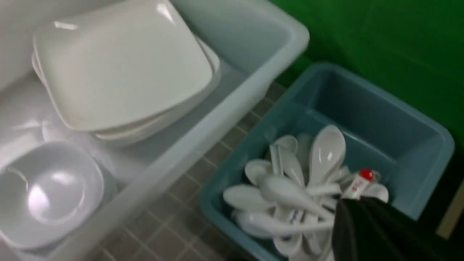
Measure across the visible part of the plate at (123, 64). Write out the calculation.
Physical span ≈ 24.3 cm
Edges: (45, 86), (197, 42)
Span in the image = √((197 − 45)² + (86 − 42)²) = 158 px
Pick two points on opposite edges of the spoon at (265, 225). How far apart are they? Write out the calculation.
Physical span ≈ 10.2 cm
Edges: (236, 222), (317, 231)
Span in the image = √((317 − 236)² + (231 − 222)²) = 81 px
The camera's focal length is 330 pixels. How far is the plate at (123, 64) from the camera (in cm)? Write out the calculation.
Depth = focal length × physical span ÷ span in the image = 330 × 24.3 ÷ 158 = 50.8 cm
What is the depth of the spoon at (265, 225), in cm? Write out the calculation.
Depth = focal length × physical span ÷ span in the image = 330 × 10.2 ÷ 81 = 41.6 cm
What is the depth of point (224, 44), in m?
0.566
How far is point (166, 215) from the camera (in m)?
0.467
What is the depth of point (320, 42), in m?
0.474
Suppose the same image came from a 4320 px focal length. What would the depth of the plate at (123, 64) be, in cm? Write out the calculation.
Depth = focal length × physical span ÷ span in the image = 4320 × 24.3 ÷ 158 = 664.4 cm
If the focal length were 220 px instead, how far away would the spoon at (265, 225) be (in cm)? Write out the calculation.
Depth = focal length × physical span ÷ span in the image = 220 × 10.2 ÷ 81 = 27.7 cm
